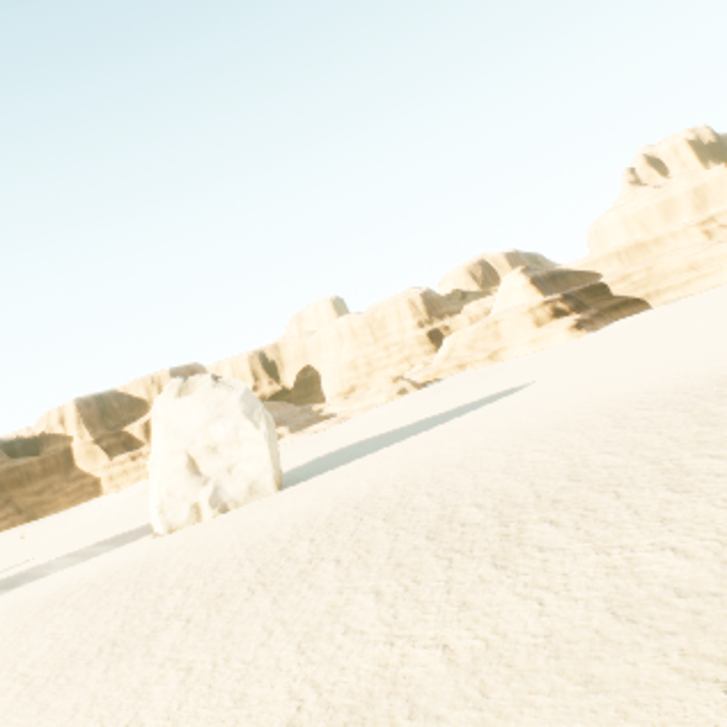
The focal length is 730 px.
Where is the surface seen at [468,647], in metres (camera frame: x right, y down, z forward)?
(1.33, 3.81, 10.28)

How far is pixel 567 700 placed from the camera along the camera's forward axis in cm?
815

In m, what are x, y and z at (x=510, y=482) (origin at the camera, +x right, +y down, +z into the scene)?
(3.66, 3.10, 19.93)

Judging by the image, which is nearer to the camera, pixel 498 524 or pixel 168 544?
pixel 498 524

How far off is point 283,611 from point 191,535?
17.2 meters

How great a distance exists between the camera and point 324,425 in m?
72.0

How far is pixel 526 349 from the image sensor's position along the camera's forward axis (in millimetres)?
78740

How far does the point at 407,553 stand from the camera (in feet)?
53.2

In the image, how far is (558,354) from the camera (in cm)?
6630

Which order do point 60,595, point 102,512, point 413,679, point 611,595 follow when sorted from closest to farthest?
point 413,679
point 611,595
point 60,595
point 102,512

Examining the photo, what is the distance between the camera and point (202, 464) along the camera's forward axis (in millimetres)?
35742

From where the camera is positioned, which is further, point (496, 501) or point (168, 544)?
point (168, 544)

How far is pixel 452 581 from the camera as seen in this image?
13.3 metres

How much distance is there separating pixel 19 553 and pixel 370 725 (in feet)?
176

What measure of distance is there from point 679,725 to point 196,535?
84.2 feet

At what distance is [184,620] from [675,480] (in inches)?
428

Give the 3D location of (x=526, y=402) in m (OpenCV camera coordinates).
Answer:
(7.69, 1.90, 37.43)

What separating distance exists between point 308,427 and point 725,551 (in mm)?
63847

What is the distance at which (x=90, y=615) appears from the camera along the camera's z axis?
21058 mm

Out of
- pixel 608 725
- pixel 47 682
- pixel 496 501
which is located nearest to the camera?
pixel 608 725

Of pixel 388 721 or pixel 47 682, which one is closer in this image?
pixel 388 721

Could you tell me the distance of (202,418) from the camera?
3677 centimetres

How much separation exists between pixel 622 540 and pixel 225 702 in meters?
6.78
